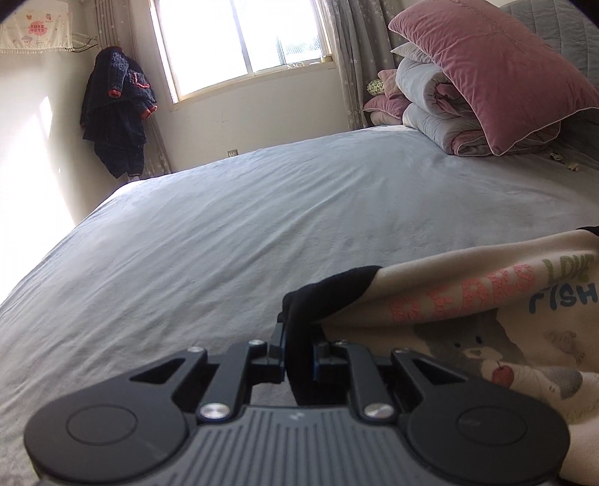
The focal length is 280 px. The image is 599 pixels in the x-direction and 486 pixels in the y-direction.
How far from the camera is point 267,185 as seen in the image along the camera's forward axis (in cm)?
69.8

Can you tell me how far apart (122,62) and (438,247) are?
7.918ft

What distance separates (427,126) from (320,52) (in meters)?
1.67

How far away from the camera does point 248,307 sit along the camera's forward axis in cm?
31.9

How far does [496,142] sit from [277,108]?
1.85 meters

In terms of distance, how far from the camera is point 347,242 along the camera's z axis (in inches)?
15.42

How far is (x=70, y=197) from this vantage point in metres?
1.43

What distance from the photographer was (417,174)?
0.57 m

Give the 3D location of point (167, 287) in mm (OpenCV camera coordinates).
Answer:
(-195, 35, 390)

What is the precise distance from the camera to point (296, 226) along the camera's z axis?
18.30 inches

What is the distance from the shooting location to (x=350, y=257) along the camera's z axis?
14.10 inches

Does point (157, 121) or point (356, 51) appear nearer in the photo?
point (356, 51)

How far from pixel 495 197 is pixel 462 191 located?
0.220 ft

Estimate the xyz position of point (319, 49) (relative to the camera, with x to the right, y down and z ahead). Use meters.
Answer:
(0.183, -1.768, 1.801)

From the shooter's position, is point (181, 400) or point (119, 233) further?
point (119, 233)

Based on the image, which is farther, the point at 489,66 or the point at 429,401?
the point at 489,66

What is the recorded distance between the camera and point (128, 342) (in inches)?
11.83

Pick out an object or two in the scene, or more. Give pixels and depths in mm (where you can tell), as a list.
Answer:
- dark jacket [116, 112]: 1520 mm
- cream sweatshirt [487, 318]
- grey bed [262, 224]: 497 mm
